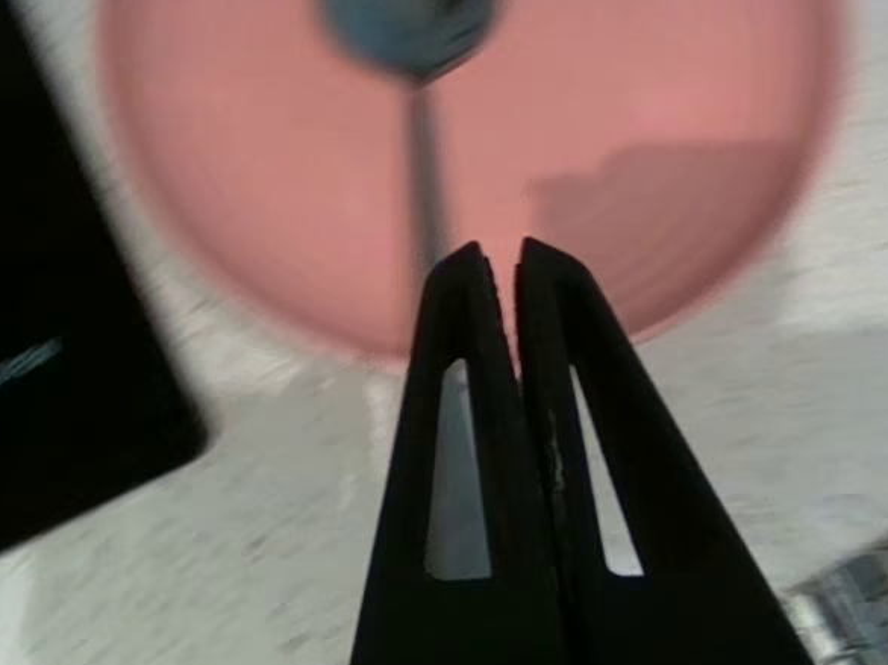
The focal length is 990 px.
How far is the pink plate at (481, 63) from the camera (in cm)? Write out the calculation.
Actual size ≈ 19.6 cm
Edges: (99, 63), (838, 63)
Apparent size = 838 − 99 = 739 px
Depth = focal length × actual size / apparent size = 990 × 19.6 / 739 = 26.3 cm
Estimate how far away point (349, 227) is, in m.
0.272
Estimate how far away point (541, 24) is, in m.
0.282
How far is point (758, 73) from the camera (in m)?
0.269
